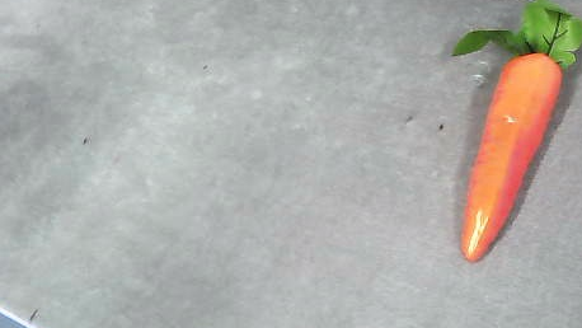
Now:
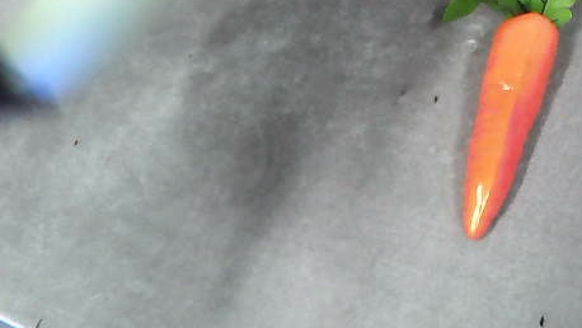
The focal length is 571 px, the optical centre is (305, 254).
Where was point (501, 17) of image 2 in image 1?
[508, 55]
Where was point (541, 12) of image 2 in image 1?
[547, 53]
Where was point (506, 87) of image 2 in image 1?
[510, 120]
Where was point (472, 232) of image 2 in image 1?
[469, 254]
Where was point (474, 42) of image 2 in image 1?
[481, 77]
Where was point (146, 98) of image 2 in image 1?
[159, 104]
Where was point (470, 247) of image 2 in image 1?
[467, 269]
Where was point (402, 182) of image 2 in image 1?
[404, 202]
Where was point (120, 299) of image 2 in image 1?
[118, 296]
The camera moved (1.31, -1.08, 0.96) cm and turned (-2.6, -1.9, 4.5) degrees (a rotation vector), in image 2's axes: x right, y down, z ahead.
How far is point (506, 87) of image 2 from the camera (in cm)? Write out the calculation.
Match in image 1: (510, 120)
Lens distortion: small
With the camera's turn undone = (510, 120) rotated by (2.6, 1.9, -4.5) degrees = (522, 74)
Shift in x = 522 - 506 = 16 px
Pixels from centre = 522 - 305 = 217 px
Depth = (focal length * move right - pixels from centre * move ahead) / shift = (571 * 1.31 - 217 * 0.96) / 16 = (748.01 - 208.32) / 16 = 539.69 / 16 = 33.7 cm
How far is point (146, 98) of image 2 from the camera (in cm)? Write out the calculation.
Match in image 1: (159, 104)
Lens distortion: small
With the camera's turn undone = (159, 104) rotated by (2.6, 1.9, -4.5) degrees = (165, 89)
Shift in x = 165 - 146 = 19 px
Pixels from centre = 165 - 305 = -140 px
Depth = (focal length * move right - pixels from centre * move ahead) / shift = (571 * 1.31 - (-140) * 0.96) / 19 = (748.01 - (-134.4)) / 19 = 882.41 / 19 = 46.4 cm
